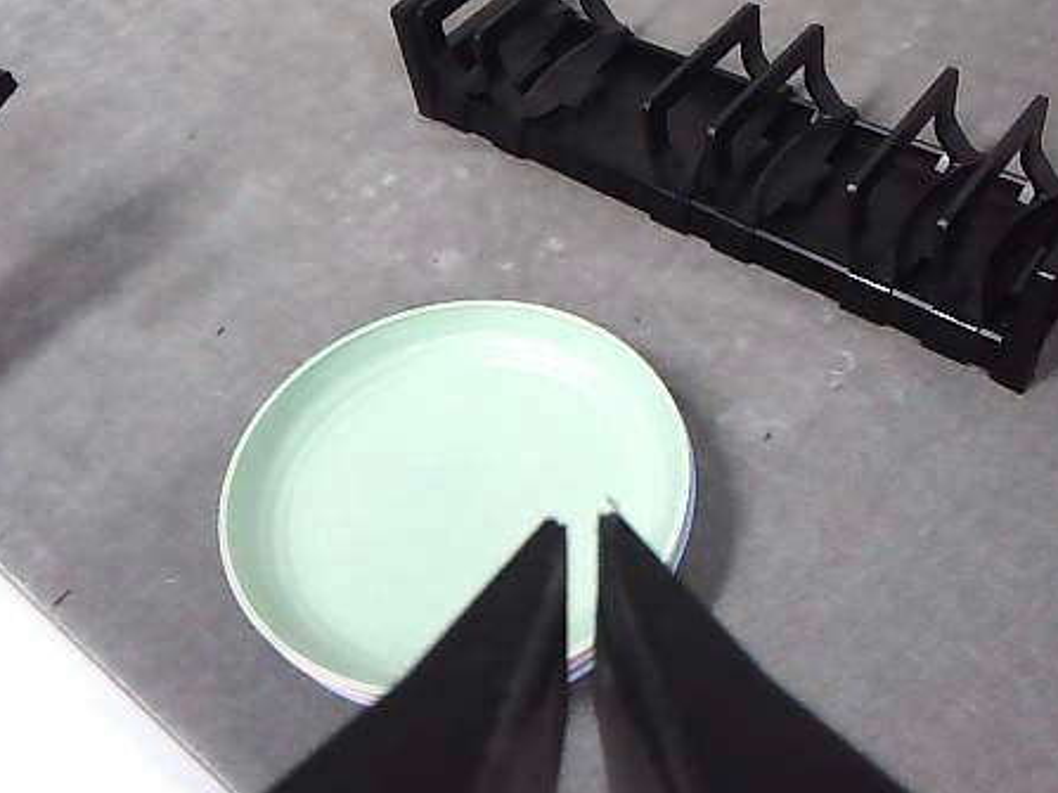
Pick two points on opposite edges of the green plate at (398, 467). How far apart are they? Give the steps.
Real span ≈ 20.5 cm
Edge pixels: (220, 525), (692, 465)
Apparent span = √((692 − 220)² + (525 − 465)²) = 476 px
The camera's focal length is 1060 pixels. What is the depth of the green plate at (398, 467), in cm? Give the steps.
Depth = focal length × real span / apparent span = 1060 × 20.5 / 476 = 45.7 cm
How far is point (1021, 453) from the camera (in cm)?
47.4
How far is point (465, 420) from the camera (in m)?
0.513
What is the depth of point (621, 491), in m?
0.478
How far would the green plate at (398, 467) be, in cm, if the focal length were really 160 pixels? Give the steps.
Depth = focal length × real span / apparent span = 160 × 20.5 / 476 = 6.9 cm
